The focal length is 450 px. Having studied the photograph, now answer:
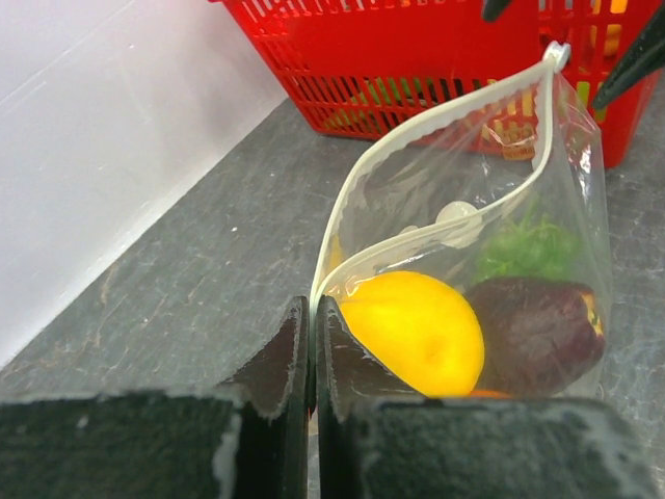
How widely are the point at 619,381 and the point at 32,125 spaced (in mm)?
668

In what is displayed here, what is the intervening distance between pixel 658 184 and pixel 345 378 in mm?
435

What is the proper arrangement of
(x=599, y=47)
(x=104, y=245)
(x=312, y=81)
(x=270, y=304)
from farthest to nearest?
(x=104, y=245) → (x=312, y=81) → (x=270, y=304) → (x=599, y=47)

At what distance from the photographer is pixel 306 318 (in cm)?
12.7

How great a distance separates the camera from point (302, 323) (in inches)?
4.70

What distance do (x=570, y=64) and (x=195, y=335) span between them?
0.438 m

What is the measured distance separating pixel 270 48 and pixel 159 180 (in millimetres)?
284

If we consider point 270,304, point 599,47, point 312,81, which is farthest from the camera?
point 312,81

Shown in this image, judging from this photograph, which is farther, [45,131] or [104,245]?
[104,245]

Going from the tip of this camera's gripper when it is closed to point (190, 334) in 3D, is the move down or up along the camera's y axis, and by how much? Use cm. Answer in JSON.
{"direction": "down", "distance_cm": 7.7}

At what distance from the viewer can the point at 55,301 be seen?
0.631 meters

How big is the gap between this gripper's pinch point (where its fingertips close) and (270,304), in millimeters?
344

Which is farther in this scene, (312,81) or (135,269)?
(135,269)

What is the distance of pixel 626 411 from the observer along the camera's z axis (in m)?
0.310

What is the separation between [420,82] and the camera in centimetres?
44.6

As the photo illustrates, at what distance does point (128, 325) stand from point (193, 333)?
0.110m

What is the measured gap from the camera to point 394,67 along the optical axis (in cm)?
44.4

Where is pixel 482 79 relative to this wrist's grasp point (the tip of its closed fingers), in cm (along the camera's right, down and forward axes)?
(14.0, -17.1, 25.6)

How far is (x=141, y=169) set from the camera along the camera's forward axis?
2.151 feet

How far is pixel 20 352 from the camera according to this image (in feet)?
1.968

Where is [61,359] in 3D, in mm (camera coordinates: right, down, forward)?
(-346, 140, 559)

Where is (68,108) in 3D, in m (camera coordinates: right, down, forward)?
(-0.340, -0.181, 0.564)

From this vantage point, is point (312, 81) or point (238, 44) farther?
point (238, 44)

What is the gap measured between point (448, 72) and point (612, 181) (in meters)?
0.183

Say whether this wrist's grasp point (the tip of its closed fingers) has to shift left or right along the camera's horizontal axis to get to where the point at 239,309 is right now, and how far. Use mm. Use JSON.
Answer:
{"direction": "left", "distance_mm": 97}

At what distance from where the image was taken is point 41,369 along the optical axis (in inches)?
22.10

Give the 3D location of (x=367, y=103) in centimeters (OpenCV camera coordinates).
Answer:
(3.9, -16.7, 51.7)
